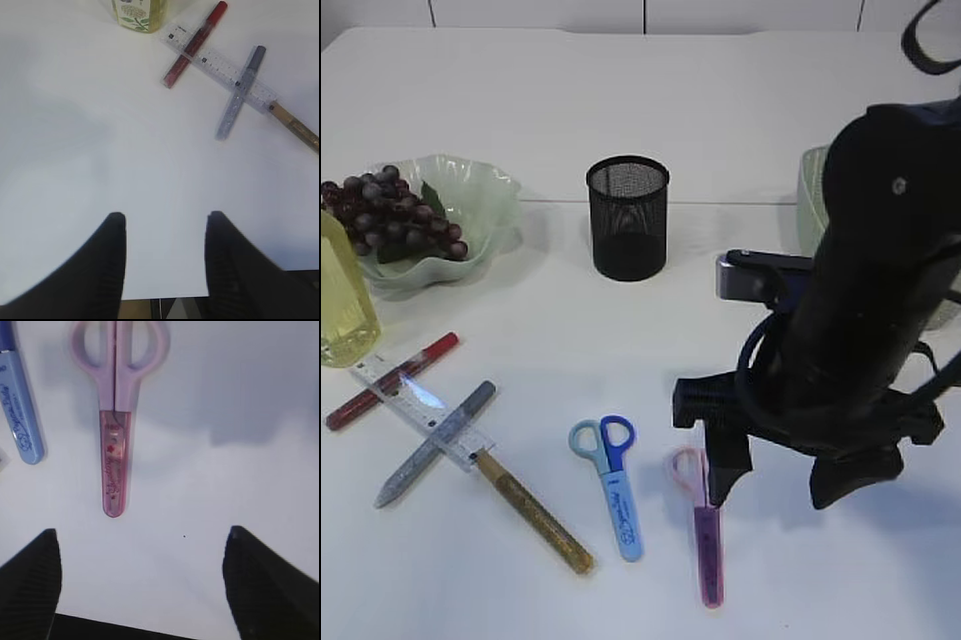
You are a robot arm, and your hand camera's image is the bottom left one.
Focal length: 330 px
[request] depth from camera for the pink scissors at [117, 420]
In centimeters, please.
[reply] 18.7
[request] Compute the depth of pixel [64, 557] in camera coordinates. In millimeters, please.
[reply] 233
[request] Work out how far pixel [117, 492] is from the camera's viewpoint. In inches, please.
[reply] 7.9
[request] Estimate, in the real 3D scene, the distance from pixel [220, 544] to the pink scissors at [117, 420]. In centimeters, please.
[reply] 10.1
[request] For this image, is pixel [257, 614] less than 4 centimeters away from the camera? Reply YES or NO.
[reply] NO.
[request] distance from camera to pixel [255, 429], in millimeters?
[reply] 184
